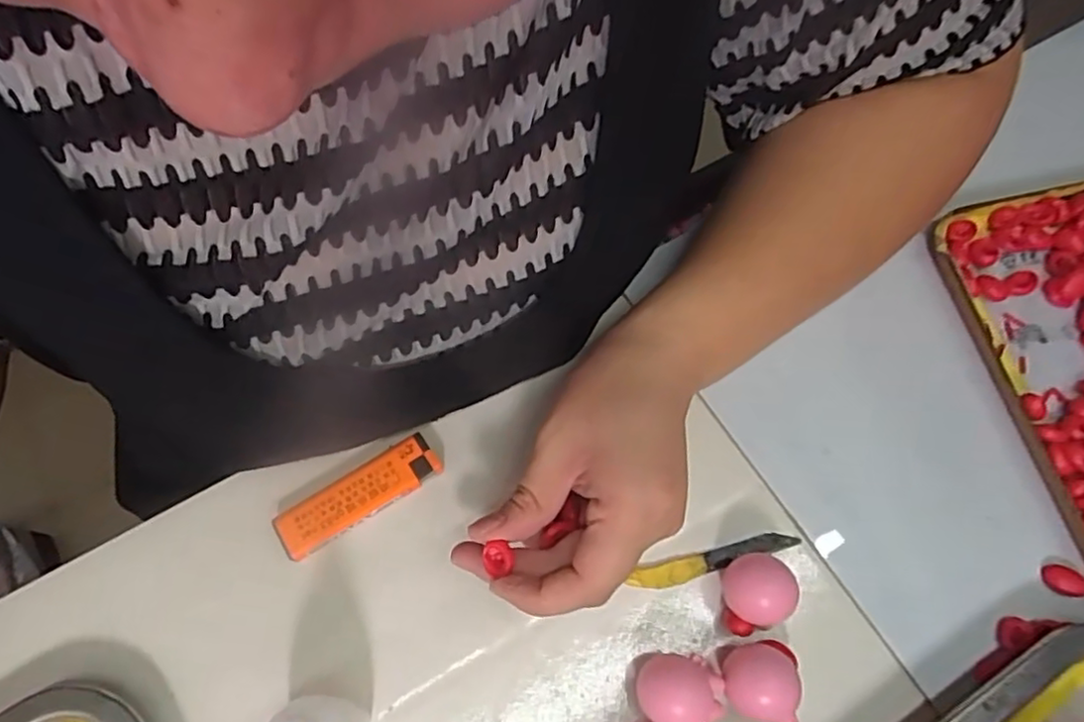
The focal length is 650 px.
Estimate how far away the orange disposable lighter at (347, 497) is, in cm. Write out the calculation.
Opposite edges: (281, 541), (433, 449)
Physical span ≈ 8.5 cm
Apparent span = √((433 − 281)² + (541 − 449)²) = 178 px
Depth = focal length × physical span ÷ apparent span = 650 × 8.5 ÷ 178 = 31.0 cm
